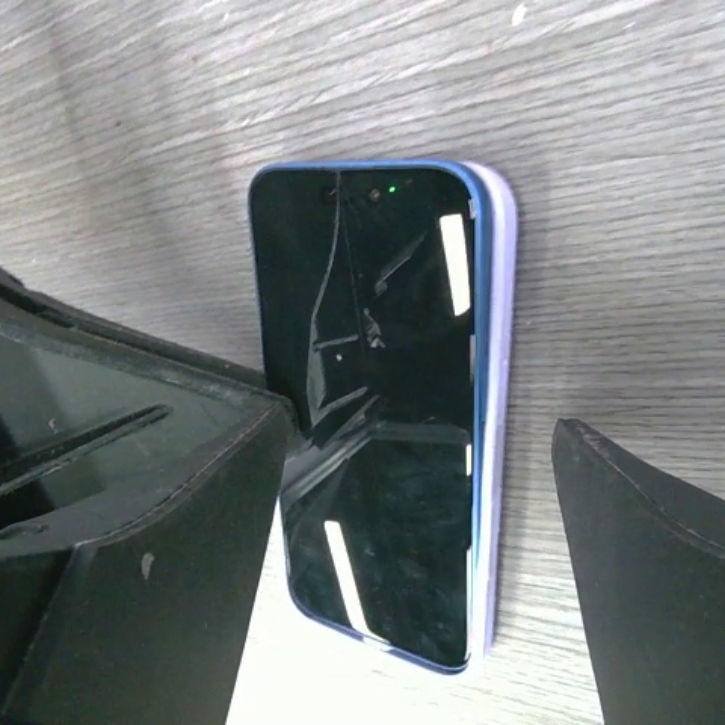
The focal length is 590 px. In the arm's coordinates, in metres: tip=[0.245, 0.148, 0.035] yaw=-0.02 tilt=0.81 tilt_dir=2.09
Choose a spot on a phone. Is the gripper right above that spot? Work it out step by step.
Phone: pixel (385, 257)
Spot straight below the gripper: (424, 428)
Gap right in the picture ≈ -0.009 m
Gap up in the picture ≈ 0.044 m
Picture right, in the arm's axes = (cos(yaw), sin(yaw)) = (cos(-0.02), sin(-0.02)) = (1.000, -0.020)
Picture up, in the arm's axes = (-sin(yaw), cos(yaw)) = (0.020, 1.000)
Move = gap right * picture right + gap up * picture up = -0.009 * (1.000, -0.020) + 0.044 * (0.020, 1.000) = (-0.008, 0.044) m
Goal = tip + move = (0.245, 0.148) + (-0.008, 0.044) = (0.237, 0.192) m
Length of the move = sqrt((-0.008)^2 + 0.044^2) = 0.045 m
Lined up (within 0.02 m)? 0.045 >= 0.02, so no
